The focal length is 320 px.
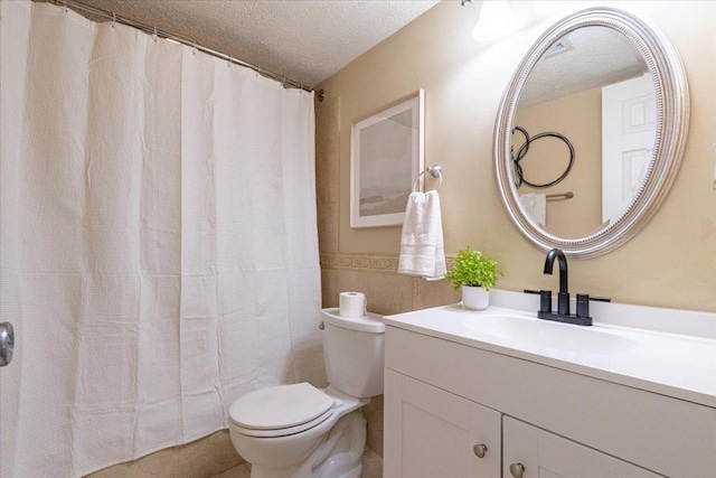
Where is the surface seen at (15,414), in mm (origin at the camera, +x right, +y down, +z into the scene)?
(-1172, 601, 1095)

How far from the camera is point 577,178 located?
3.36 ft

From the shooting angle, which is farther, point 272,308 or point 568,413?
point 272,308

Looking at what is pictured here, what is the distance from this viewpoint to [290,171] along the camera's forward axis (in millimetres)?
1894

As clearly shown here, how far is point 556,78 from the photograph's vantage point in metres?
1.08

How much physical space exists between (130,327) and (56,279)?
313 mm

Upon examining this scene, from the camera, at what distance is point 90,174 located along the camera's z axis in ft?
4.19

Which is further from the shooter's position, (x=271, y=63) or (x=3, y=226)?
(x=271, y=63)

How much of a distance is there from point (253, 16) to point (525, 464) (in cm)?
196

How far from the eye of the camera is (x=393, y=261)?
1610 mm

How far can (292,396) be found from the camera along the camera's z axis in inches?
54.3

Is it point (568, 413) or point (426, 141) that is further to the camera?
point (426, 141)

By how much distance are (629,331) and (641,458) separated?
430 millimetres

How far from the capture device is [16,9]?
3.71ft

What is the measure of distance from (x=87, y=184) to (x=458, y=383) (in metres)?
1.52

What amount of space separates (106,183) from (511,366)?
1575 mm

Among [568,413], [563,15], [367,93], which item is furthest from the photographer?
[367,93]

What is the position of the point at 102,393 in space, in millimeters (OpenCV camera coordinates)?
(-1013, 612, 1269)

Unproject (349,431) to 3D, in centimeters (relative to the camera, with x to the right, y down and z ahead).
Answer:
(-4, 93, 154)

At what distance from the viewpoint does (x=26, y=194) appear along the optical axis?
1.17 m

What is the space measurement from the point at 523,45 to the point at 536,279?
0.84 m

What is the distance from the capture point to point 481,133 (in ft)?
4.17

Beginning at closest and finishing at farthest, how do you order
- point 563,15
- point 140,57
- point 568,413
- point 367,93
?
point 568,413, point 563,15, point 140,57, point 367,93
